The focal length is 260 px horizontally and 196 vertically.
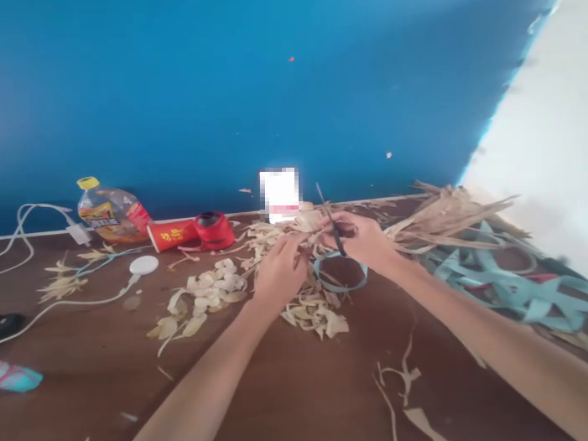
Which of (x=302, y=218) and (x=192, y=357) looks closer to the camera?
(x=192, y=357)

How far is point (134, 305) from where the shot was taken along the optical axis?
44.2 centimetres

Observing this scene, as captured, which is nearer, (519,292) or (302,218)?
(519,292)

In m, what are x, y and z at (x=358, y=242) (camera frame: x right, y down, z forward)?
(0.086, 0.037, 0.379)

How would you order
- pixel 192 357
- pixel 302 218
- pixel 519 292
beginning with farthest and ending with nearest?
1. pixel 302 218
2. pixel 519 292
3. pixel 192 357

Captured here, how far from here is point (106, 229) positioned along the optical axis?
1.665ft

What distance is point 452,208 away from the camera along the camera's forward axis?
19.26 inches

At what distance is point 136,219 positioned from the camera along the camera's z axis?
0.514m

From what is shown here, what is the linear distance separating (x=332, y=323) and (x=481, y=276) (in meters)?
0.245

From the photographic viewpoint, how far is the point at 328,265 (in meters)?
0.494

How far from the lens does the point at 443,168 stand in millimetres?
582

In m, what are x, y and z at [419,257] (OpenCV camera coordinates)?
(0.212, 0.079, 0.487)

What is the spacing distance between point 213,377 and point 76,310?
282mm

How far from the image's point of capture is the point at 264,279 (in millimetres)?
395

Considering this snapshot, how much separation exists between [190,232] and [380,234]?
0.364m

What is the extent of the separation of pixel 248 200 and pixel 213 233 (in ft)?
0.465

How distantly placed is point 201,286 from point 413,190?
1.700 feet

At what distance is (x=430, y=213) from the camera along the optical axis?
0.465 meters

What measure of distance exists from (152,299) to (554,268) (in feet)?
2.111

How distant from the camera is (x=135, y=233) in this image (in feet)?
1.758

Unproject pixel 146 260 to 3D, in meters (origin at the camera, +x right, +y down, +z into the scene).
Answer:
(-0.285, 0.101, 0.501)

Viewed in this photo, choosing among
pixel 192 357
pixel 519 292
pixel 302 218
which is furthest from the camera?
pixel 302 218
